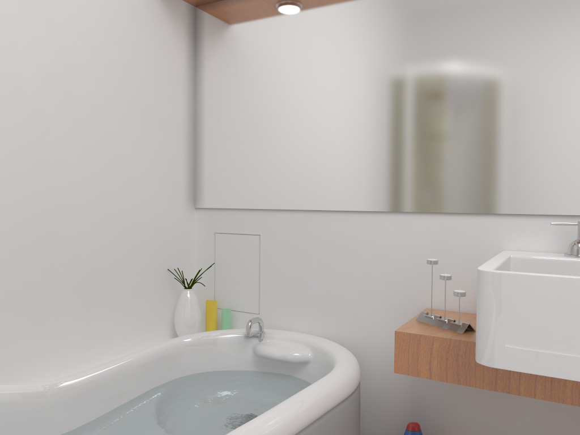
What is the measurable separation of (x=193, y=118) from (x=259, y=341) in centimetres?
101

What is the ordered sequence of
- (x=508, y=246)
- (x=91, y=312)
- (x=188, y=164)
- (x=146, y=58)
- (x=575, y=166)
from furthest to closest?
(x=188, y=164) > (x=146, y=58) > (x=91, y=312) > (x=508, y=246) > (x=575, y=166)

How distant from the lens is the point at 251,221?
82.8 inches

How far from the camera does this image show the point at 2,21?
1.47 metres

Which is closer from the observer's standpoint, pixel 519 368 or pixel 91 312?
pixel 519 368

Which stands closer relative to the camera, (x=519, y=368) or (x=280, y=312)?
(x=519, y=368)

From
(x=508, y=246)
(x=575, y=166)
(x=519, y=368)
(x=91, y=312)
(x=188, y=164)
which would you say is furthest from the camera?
(x=188, y=164)

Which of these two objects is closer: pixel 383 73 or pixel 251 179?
pixel 383 73

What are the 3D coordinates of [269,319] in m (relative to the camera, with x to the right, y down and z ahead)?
(-0.08, 0.42, 2.07)

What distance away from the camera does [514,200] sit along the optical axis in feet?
5.24

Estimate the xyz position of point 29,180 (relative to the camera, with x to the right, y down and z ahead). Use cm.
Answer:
(-81, -12, 156)

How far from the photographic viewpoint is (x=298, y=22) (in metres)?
1.96

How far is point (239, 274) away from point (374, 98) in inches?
35.9

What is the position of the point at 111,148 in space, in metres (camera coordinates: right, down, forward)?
(-0.65, -0.25, 1.83)

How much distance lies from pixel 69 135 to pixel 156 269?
639 millimetres

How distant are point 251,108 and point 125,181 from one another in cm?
59

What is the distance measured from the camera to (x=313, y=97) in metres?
1.94

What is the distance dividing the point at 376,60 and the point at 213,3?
815 millimetres

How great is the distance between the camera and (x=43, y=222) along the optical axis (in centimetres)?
160

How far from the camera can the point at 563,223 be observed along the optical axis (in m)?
1.46

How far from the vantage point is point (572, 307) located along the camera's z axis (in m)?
1.05

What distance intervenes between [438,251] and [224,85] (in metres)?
1.12

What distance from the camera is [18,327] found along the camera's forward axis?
1.54 m
